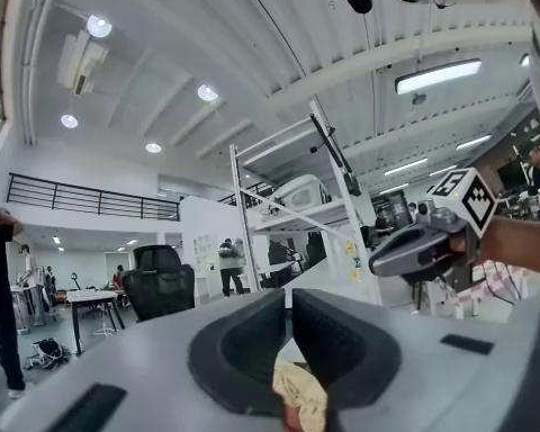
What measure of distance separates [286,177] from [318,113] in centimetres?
66.5

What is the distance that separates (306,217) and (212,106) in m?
5.843

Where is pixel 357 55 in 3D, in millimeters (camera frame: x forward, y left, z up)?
(1120, -830, 1571)

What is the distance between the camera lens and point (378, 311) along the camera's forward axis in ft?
0.223

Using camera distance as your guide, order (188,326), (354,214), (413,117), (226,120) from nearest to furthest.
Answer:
(188,326), (354,214), (413,117), (226,120)

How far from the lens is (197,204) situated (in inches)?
230.44

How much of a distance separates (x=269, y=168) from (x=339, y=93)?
1.509m

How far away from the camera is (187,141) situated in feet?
21.101

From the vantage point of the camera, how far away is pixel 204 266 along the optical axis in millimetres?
5179

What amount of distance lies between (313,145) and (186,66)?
110.9 cm

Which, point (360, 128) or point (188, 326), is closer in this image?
point (188, 326)

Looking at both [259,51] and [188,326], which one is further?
[259,51]

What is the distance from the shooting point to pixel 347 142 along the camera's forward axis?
2812mm

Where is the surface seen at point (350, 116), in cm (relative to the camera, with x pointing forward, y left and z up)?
(210.6, -118.2, 147.9)

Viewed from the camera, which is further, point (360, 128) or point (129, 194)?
point (129, 194)

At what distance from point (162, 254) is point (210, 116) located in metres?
5.893

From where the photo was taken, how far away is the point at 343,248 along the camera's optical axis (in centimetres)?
254.7

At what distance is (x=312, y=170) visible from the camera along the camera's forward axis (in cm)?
133.1

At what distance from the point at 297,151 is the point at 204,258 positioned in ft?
16.757

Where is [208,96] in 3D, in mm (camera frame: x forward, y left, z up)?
(3569, 1592, 2957)

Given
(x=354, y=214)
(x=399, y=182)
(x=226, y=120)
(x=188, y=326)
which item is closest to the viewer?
(x=188, y=326)

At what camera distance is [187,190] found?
7.427 meters

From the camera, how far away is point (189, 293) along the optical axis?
3.376 ft
